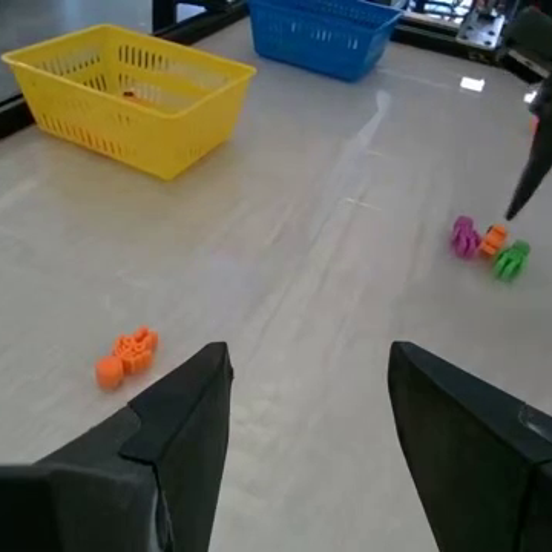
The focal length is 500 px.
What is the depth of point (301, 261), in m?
0.32
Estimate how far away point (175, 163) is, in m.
0.35
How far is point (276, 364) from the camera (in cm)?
25.5
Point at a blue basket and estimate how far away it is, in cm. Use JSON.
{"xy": [322, 36], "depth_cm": 52.8}
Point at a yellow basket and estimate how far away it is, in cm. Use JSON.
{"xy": [111, 109], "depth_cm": 33.7}
